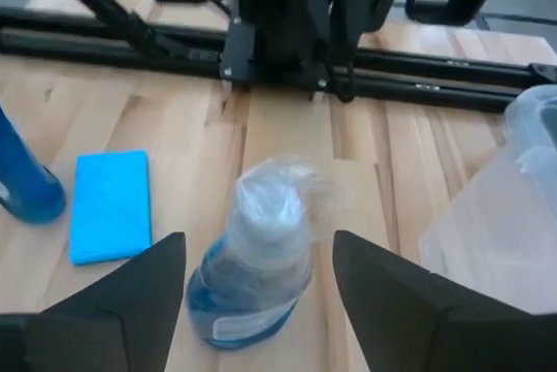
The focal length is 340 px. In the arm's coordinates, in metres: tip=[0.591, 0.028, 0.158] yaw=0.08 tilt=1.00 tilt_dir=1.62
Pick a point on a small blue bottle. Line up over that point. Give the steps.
Small blue bottle: pixel (253, 271)
Spot straight below the gripper: (255, 274)
Gap right in the picture ≈ -0.001 m
Gap up in the picture ≈ 0.001 m
Picture right, in the arm's axes = (cos(yaw), sin(yaw)) = (cos(0.08), sin(0.08)) = (0.997, 0.080)
Picture up, in the arm's axes = (-sin(yaw), cos(yaw)) = (-0.080, 0.997)
Move = gap right · picture right + gap up · picture up = -0.001 · (0.997, 0.080) + 0.001 · (-0.080, 0.997) = (-0.001, 0.001) m
Target = tip + move = (0.591, 0.028) + (-0.001, 0.001) = (0.590, 0.029) m
Distance to move = √((-0.001)² + 0.001²) = 0.001 m
Lined up already (within 0.02 m)? 0.001 < 0.02, so yes
